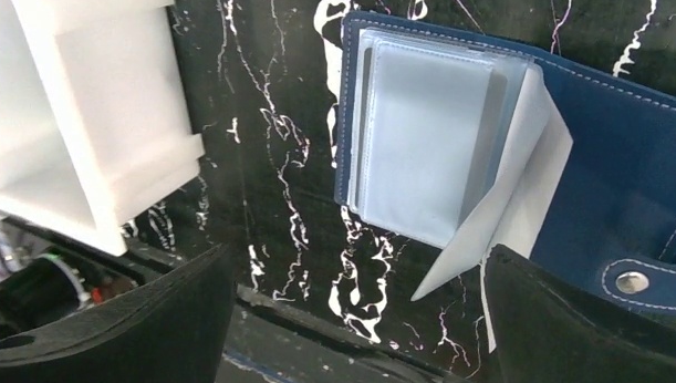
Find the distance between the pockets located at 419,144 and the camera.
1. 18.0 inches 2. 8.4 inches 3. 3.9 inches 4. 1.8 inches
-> 2
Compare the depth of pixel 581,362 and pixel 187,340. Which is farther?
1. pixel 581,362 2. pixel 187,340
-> 2
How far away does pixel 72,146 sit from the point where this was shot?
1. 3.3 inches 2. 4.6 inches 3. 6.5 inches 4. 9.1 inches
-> 4
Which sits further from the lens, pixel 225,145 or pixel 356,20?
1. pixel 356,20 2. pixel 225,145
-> 2
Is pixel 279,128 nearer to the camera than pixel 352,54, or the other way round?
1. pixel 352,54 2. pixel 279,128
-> 1
